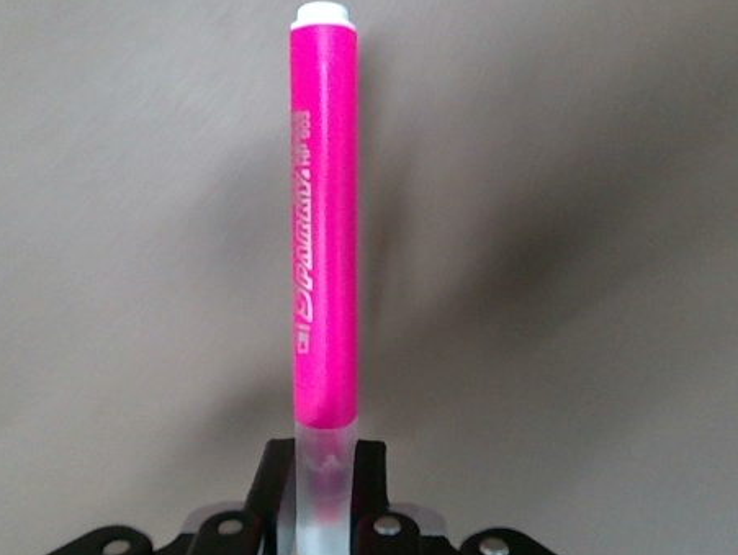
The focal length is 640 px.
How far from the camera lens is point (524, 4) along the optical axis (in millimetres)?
182

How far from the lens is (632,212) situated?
20.1cm

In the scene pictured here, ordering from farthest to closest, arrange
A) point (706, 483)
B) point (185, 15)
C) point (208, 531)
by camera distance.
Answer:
point (706, 483) > point (185, 15) > point (208, 531)

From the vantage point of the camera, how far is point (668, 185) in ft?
0.653

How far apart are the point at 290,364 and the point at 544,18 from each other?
134mm

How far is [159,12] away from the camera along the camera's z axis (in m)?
0.180

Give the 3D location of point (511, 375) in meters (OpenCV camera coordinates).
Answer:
(0.047, 0.033, 0.215)

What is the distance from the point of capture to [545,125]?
0.192m

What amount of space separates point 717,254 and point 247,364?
15.7cm

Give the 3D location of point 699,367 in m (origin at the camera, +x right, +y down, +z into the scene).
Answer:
(0.112, 0.030, 0.216)

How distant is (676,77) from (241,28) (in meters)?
0.132

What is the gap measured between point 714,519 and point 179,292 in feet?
0.671

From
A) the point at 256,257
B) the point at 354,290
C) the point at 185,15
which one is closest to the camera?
the point at 354,290

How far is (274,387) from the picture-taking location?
21.3cm

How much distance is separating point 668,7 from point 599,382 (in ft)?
0.396

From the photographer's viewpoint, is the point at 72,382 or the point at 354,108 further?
the point at 72,382

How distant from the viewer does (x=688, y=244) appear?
204 mm

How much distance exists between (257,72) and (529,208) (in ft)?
0.306

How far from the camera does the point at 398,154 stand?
0.634ft

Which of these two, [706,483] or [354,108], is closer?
[354,108]

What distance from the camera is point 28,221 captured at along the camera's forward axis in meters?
0.195

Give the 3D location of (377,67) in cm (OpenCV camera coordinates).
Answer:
(0.2, -6.3, 18.6)

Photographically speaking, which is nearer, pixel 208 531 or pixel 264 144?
pixel 208 531
